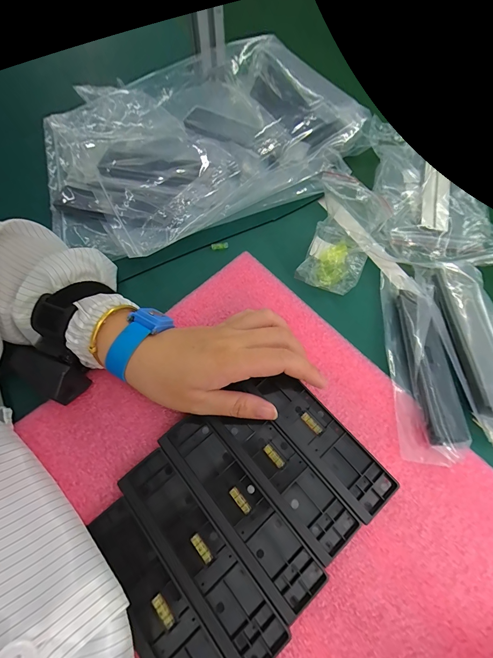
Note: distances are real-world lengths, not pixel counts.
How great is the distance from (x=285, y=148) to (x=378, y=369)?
12.03 inches

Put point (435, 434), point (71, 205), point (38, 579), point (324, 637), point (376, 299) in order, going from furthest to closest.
1. point (71, 205)
2. point (376, 299)
3. point (435, 434)
4. point (324, 637)
5. point (38, 579)

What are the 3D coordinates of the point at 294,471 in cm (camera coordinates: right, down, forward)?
(4.0, 11.9, 25.6)

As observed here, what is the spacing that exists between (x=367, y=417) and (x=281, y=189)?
0.293m

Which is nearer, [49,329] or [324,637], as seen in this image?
[324,637]

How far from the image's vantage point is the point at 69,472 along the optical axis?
0.847 ft

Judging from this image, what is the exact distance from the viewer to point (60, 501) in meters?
0.211

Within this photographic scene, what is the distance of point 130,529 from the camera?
0.238m

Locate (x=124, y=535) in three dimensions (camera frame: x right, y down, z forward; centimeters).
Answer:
(-9.4, 15.9, 23.6)

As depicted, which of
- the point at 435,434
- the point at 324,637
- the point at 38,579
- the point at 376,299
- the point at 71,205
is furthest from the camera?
the point at 71,205

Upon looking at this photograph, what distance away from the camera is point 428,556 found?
0.761 feet

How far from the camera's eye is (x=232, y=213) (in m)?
0.383

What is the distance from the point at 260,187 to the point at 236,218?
0.054m

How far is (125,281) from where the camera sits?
0.361 m

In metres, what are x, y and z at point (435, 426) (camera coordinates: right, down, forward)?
(0.158, 0.081, 0.256)

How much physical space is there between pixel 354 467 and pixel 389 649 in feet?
0.378

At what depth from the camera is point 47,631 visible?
0.171m

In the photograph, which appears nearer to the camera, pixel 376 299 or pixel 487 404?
pixel 487 404

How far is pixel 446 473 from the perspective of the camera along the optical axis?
0.255 meters

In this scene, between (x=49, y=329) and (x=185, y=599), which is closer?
(x=185, y=599)

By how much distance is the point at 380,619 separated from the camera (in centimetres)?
21.8

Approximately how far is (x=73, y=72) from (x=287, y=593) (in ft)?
2.271

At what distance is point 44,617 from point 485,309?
43.0cm
